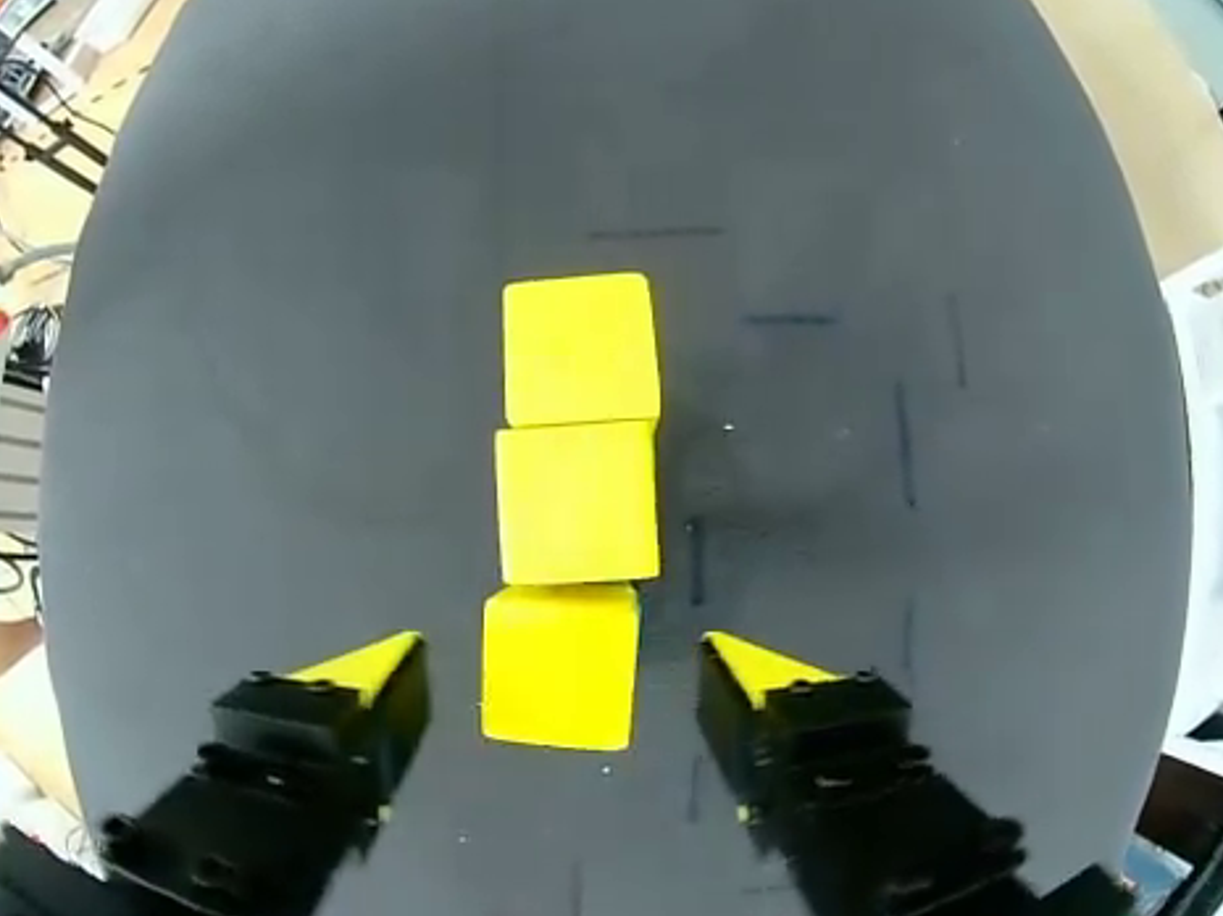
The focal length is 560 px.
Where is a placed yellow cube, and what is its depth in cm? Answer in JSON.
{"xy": [574, 485], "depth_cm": 10.4}
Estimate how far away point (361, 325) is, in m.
0.208
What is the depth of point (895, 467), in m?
0.183
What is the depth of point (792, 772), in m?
0.066
